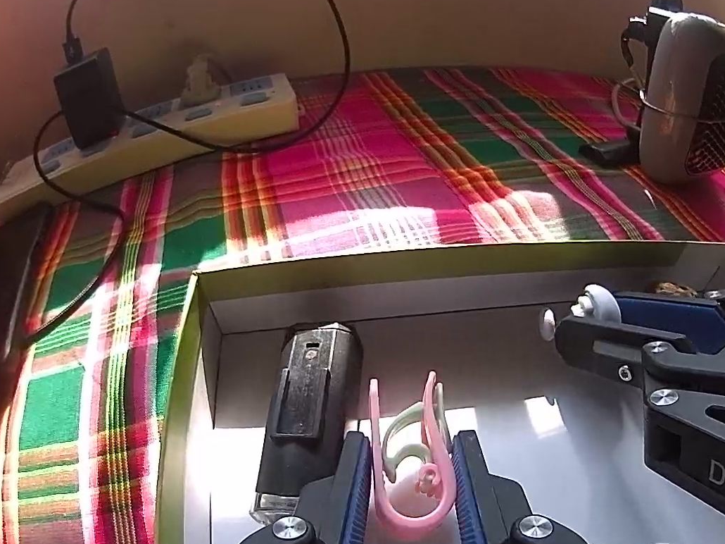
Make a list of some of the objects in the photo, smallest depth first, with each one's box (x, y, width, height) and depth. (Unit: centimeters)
black flashlight: [251, 323, 111, 201], 12.8 cm
black power adapter: [54, 48, 71, 102], 20.4 cm

